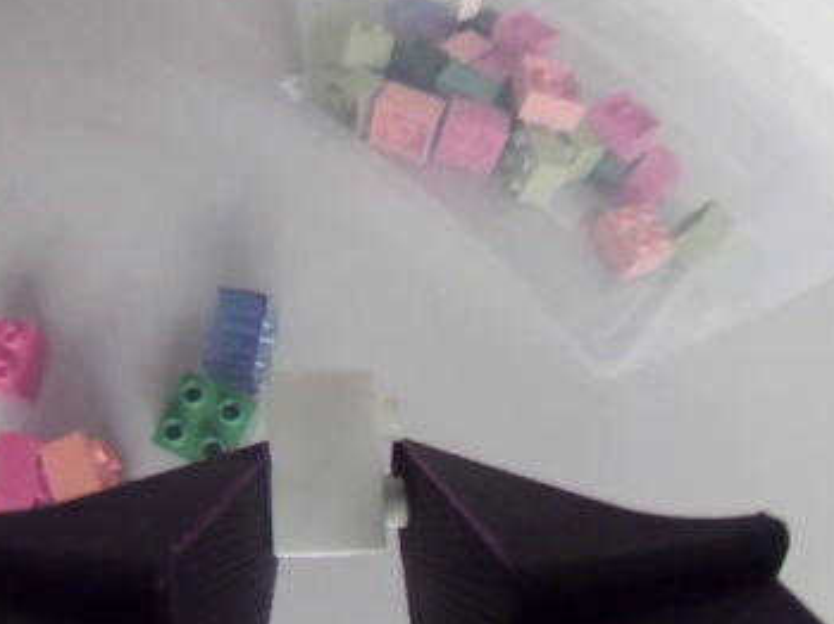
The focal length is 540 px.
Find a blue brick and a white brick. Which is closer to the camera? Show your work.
Blue brick: at (244, 332), depth ≈ 19.9 cm
White brick: at (325, 463), depth ≈ 9.8 cm
Compare the depths: 9.8 < 19.9
Closer: white brick
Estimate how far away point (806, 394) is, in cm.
24.1
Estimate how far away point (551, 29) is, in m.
0.13
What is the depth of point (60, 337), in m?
0.22
